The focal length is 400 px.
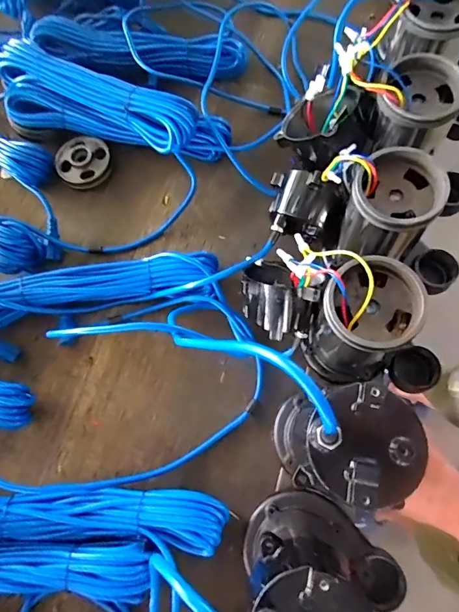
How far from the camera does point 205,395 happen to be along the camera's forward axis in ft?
1.792

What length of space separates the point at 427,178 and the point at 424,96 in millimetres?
114

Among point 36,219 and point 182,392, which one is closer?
point 182,392

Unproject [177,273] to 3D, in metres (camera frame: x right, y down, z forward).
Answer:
(-0.070, -0.043, 0.540)

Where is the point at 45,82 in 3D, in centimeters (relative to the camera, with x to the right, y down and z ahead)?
(-28.5, -34.7, 62.1)

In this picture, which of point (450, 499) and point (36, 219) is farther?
point (36, 219)

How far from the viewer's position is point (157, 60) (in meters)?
0.671

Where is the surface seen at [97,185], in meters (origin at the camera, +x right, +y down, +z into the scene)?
(-0.213, -0.195, 0.649)

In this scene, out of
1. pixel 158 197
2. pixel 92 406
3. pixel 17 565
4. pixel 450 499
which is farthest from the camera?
pixel 158 197

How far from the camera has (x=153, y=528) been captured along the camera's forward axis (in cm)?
46.0

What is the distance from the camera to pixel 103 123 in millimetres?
633

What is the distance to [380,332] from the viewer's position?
1.225ft

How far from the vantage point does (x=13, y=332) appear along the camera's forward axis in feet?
1.932

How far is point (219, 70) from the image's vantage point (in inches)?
26.53

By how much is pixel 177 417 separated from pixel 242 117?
1.614 ft

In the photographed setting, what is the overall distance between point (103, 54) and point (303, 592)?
30.92 inches

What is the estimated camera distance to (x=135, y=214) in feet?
2.118

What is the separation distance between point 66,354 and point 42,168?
0.975ft

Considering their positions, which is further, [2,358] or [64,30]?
[64,30]

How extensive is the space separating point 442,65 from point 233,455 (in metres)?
0.520

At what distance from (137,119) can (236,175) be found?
0.168 m

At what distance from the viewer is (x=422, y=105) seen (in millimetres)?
449

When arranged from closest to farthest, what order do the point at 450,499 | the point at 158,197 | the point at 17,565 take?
the point at 450,499
the point at 17,565
the point at 158,197
